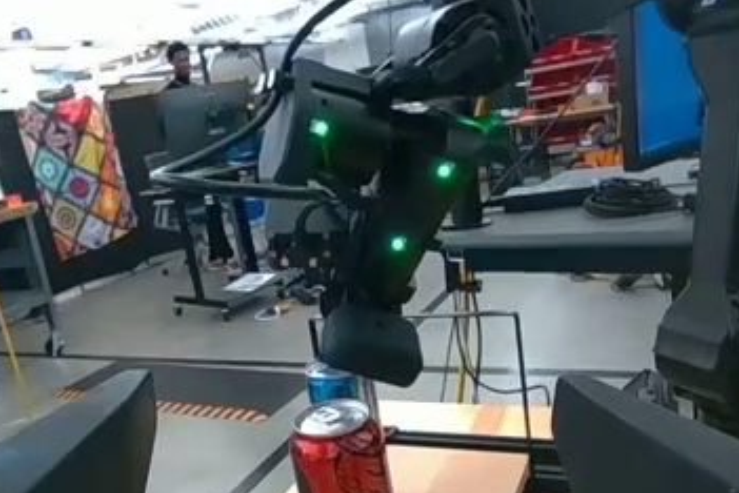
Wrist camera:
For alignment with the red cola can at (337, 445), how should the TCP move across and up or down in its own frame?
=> Right: 1.7 cm, down: 20.0 cm
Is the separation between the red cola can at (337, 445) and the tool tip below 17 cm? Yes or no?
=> No
